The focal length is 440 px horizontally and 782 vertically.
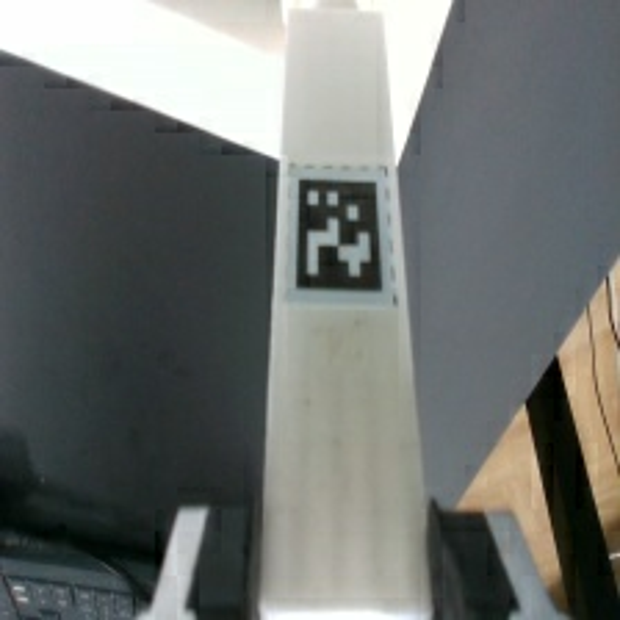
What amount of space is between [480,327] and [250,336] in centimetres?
15.6

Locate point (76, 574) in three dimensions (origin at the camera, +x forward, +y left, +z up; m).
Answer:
(0.415, 0.226, -0.143)

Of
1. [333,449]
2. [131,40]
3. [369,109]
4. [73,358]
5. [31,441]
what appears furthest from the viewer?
[31,441]

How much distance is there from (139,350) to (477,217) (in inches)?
8.81

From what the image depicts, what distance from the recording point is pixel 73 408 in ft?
1.078

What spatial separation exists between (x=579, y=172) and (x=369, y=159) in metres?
0.183

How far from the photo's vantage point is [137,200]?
243 millimetres

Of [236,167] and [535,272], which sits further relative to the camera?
[535,272]

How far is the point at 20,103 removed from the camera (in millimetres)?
215

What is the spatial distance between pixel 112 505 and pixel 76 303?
160 millimetres

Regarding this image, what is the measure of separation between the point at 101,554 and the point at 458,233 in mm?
357

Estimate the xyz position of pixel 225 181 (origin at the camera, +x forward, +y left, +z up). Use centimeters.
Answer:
(23.8, 4.9, 3.8)

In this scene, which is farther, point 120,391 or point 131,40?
point 120,391

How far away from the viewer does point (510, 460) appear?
186.9 cm

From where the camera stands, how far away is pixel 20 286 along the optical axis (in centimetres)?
27.1

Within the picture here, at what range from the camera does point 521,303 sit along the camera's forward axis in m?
0.288

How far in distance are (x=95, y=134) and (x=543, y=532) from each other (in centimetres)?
241.7

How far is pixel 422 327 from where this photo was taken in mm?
297

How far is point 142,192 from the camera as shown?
0.790ft

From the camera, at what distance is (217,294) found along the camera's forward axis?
0.277m

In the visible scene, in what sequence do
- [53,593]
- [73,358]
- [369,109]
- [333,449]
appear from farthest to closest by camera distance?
[53,593], [73,358], [369,109], [333,449]

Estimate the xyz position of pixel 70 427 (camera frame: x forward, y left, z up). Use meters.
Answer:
(0.340, 0.189, -0.053)

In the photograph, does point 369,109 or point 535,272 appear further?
point 535,272
